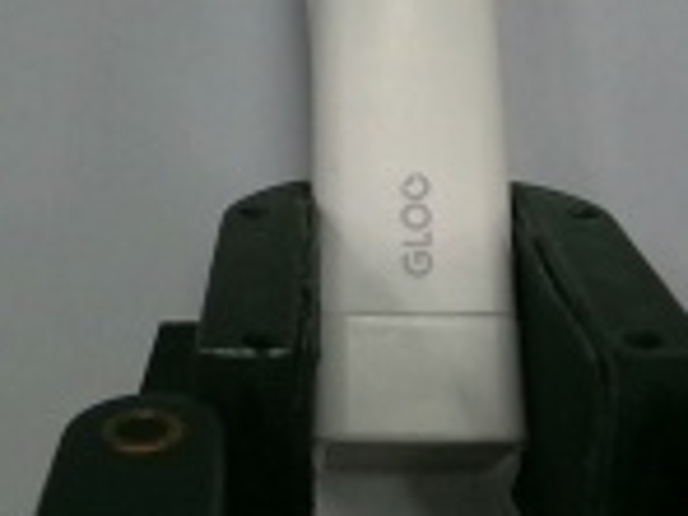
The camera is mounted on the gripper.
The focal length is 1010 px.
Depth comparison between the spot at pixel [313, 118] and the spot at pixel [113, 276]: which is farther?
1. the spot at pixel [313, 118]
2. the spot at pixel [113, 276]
2. the spot at pixel [113, 276]
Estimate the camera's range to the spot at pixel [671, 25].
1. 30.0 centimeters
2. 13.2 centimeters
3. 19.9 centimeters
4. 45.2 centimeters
2. 13.2 centimeters
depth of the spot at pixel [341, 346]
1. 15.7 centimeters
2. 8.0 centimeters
2. 8.0 centimeters
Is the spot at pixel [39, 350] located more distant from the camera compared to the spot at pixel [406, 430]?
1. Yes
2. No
1. Yes
